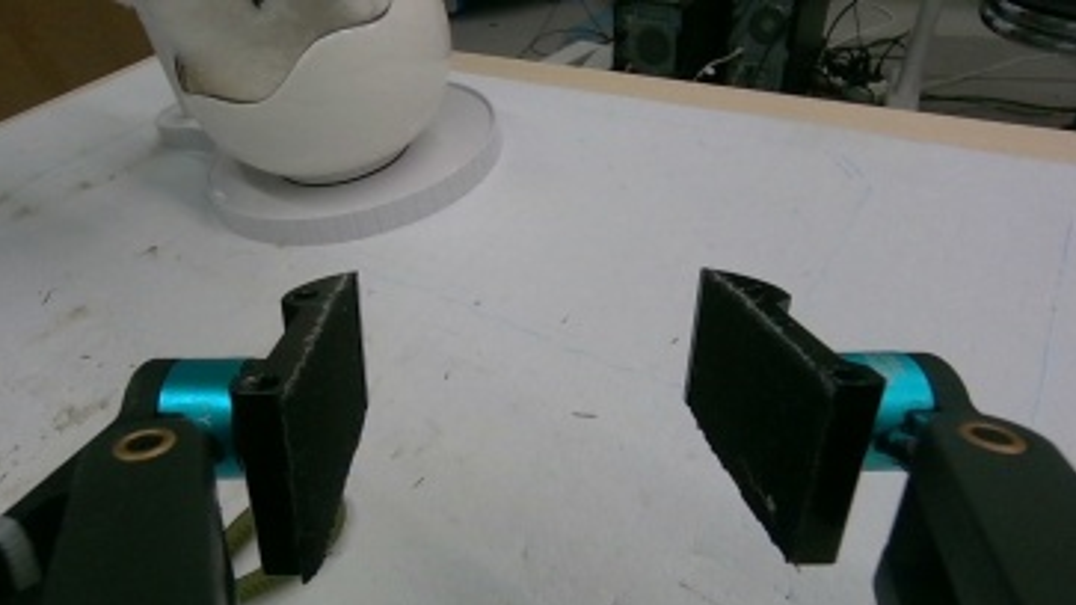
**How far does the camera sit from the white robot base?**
approx. 13.4 inches

